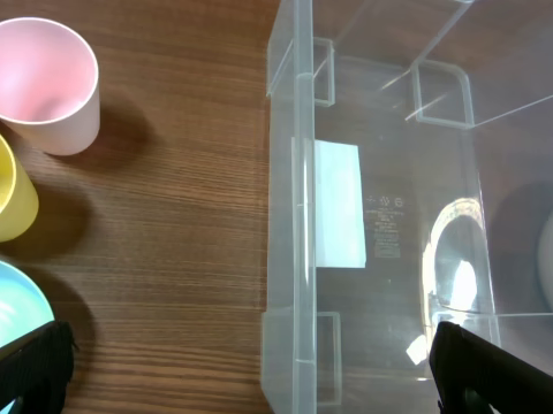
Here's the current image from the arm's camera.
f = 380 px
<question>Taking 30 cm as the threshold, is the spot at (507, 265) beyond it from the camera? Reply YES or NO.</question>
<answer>YES</answer>
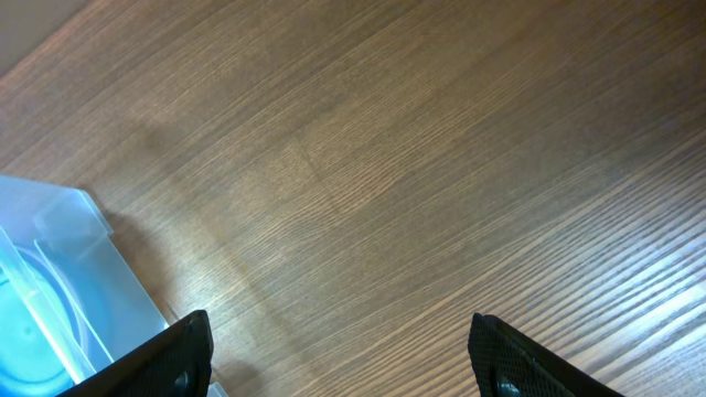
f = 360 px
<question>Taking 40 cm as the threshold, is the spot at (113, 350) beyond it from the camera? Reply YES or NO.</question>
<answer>NO</answer>
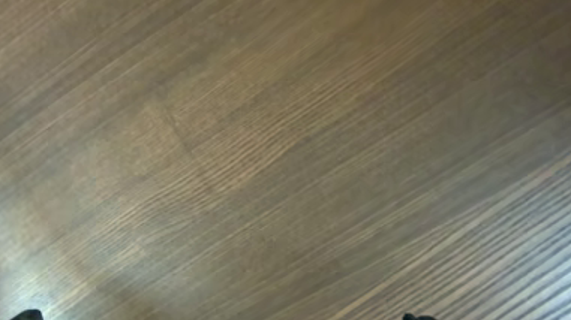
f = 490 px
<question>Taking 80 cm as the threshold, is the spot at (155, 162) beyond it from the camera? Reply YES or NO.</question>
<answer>NO</answer>
